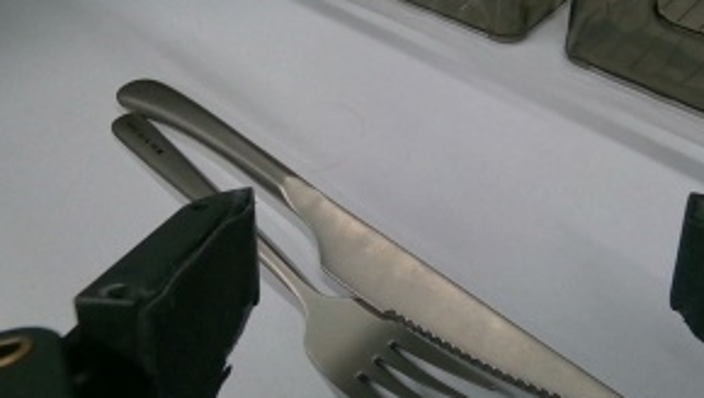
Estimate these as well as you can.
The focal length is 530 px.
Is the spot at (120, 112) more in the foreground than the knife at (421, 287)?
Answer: nope
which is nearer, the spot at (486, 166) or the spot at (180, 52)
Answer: the spot at (486, 166)
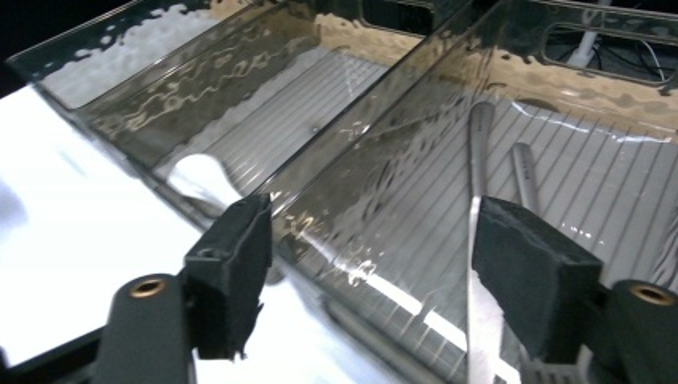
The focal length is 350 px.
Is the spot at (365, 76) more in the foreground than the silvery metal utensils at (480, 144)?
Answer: nope
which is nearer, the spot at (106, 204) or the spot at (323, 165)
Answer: the spot at (323, 165)
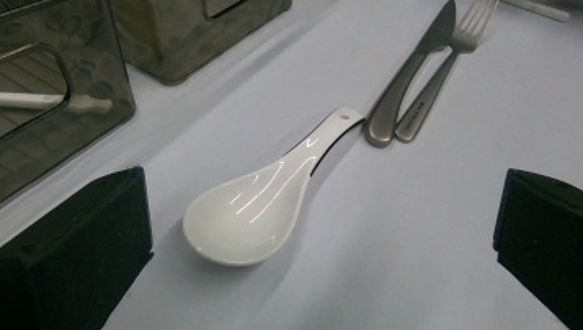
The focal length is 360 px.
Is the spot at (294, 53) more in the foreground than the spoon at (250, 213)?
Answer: nope
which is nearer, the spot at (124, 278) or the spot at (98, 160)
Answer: the spot at (124, 278)
